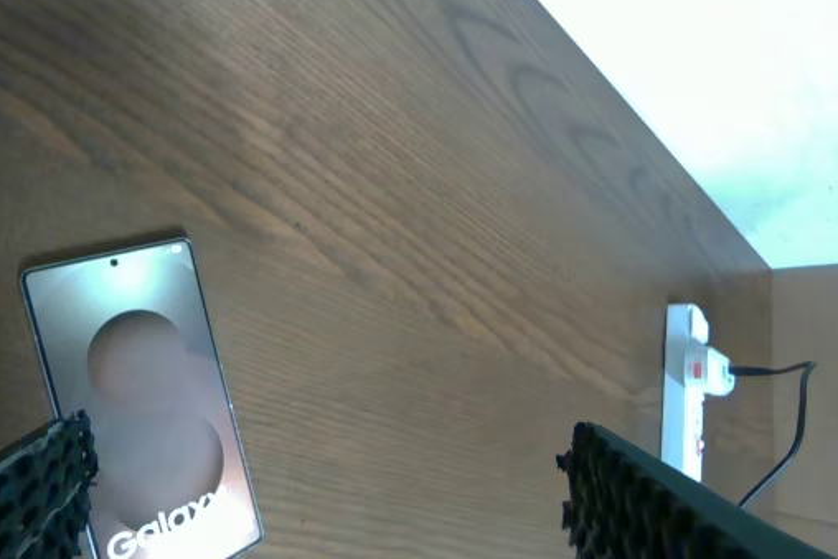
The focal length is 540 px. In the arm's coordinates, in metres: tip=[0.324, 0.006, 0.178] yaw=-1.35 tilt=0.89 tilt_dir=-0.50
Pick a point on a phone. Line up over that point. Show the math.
Phone: at (119, 322)
Spot straight below the gripper: (78, 391)
Error right in the image ≈ 0.015 m
Error up in the image ≈ 0.031 m
Image right, in the arm's axes = (cos(yaw), sin(yaw)) = (cos(-1.35), sin(-1.35)) = (0.219, -0.976)
Image up, in the arm's axes = (-sin(yaw), cos(yaw)) = (0.976, 0.219)
Move = error right × image right + error up × image up = 0.015 × (0.219, -0.976) + 0.031 × (0.976, 0.219) = (0.034, -0.008) m
Goal = tip + move = (0.324, 0.006) + (0.034, -0.008) = (0.358, -0.002) m
Distance to move = √(0.034² + (-0.008)²) = 0.035 m
Lined up to begin with (within 0.02 m)? 0.035 ≥ 0.02, so no
